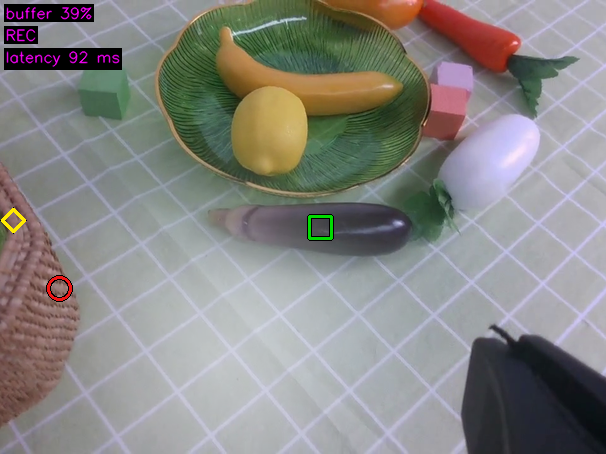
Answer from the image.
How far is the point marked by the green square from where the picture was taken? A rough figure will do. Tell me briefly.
Looks like 44 cm.
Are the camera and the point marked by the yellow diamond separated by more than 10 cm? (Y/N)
Y
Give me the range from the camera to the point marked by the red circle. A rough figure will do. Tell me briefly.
Somewhere near 35 cm.
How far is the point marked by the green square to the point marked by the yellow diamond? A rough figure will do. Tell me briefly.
It comes to 21 cm.
